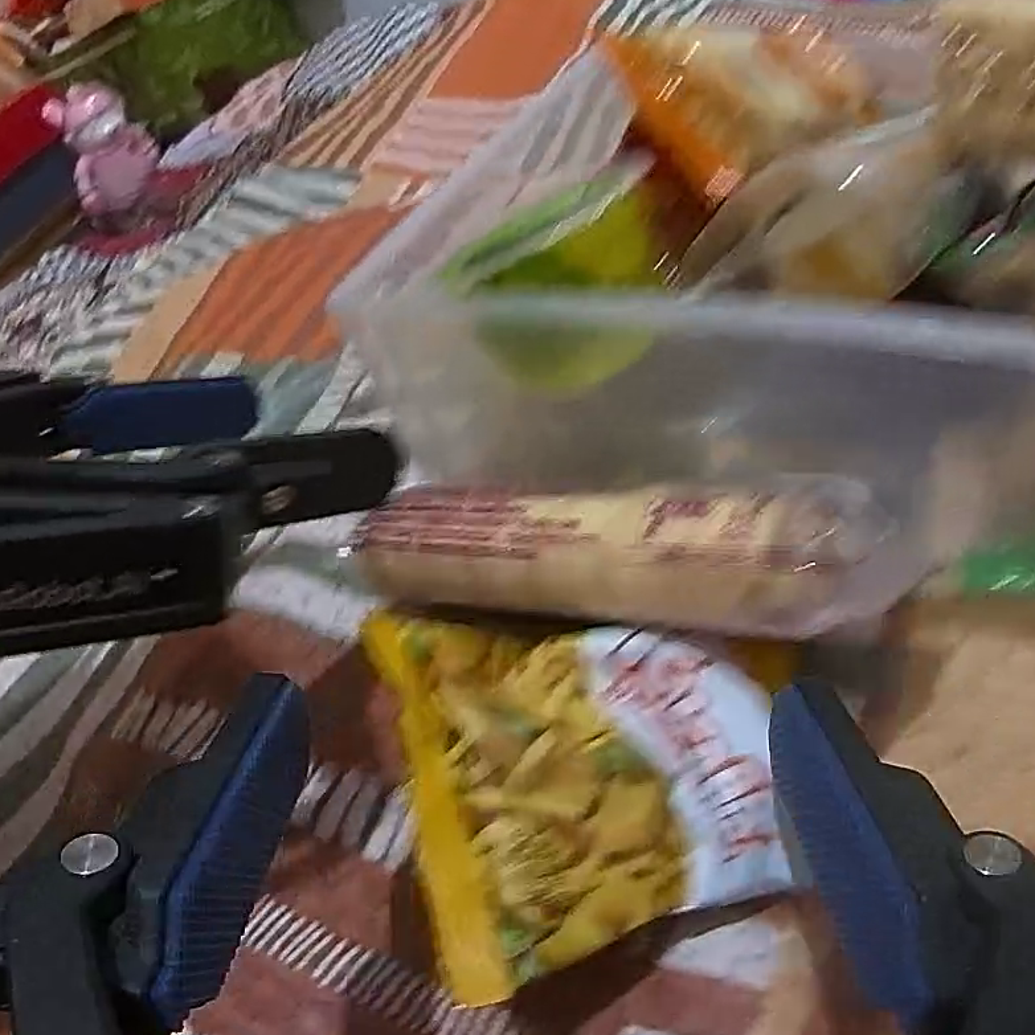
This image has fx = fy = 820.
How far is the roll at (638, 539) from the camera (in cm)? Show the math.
Actual size: about 2.2 cm
Endpoints: (637, 489), (641, 627)
Size in the image = sqrt((641 - 637)^2 + (627 - 489)^2) = 138 px
Distance = focal length * actual size / size in the image = 820 * 2.2 / 138 = 13.1 cm
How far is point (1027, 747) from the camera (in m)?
0.124
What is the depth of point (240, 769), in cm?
8.5
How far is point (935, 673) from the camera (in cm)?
14.2
